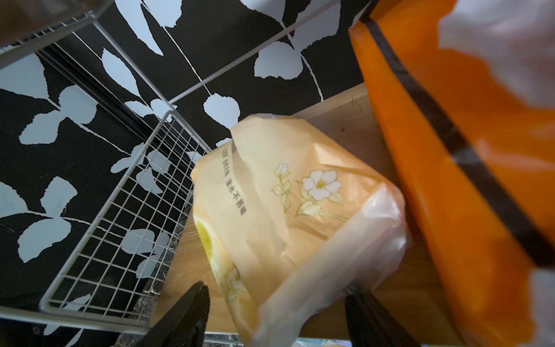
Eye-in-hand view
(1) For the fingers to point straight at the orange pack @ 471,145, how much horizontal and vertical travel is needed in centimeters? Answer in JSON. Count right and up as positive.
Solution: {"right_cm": 4.9, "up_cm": 7.3}
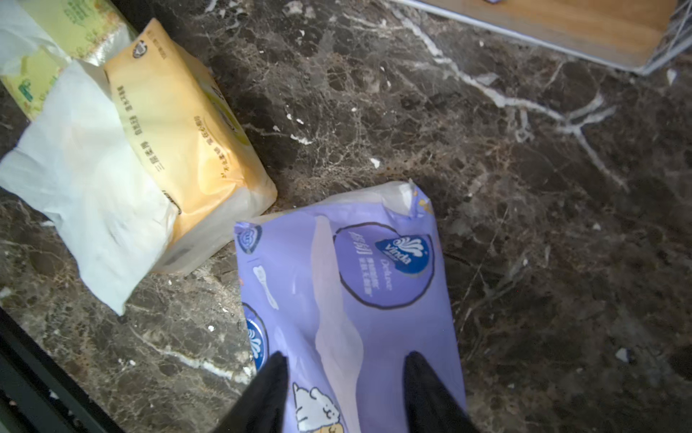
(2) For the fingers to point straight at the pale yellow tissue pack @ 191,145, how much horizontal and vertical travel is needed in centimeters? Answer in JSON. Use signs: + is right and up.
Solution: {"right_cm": -8.2, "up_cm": 6.4}
